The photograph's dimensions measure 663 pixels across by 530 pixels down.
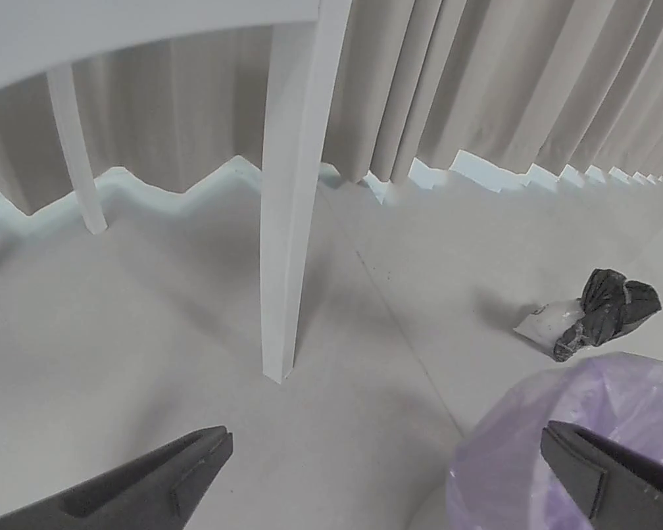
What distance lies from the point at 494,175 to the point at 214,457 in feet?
3.061

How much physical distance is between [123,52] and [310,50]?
0.439 m

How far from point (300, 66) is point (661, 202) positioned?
5.891 ft

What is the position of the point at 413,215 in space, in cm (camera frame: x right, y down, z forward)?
(15.7, -9.6, 64.0)

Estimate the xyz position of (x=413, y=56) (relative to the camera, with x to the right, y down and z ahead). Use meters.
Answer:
(0.122, -0.330, 0.474)

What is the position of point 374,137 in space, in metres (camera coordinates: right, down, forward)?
(0.074, -0.228, 0.583)

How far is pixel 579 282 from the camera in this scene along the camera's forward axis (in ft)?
1.959

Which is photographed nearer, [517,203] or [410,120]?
[410,120]

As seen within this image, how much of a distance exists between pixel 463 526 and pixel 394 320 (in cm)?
34.1

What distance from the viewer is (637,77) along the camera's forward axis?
667mm

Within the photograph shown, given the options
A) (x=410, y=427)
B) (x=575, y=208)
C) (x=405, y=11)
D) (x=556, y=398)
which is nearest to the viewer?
(x=556, y=398)

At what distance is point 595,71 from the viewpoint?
62.8cm

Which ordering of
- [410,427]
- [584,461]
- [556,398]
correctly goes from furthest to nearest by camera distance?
[410,427], [556,398], [584,461]

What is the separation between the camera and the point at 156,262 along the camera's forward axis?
46.6 centimetres

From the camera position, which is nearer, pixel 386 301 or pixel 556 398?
pixel 556 398

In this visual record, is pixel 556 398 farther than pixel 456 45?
No

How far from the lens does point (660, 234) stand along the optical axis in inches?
34.21

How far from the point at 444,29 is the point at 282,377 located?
54.6 cm

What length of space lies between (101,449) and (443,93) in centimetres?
78.0

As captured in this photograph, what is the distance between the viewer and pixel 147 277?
17.56 inches

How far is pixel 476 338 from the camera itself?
0.462m

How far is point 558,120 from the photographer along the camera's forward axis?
744mm

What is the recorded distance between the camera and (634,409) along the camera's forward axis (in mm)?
166
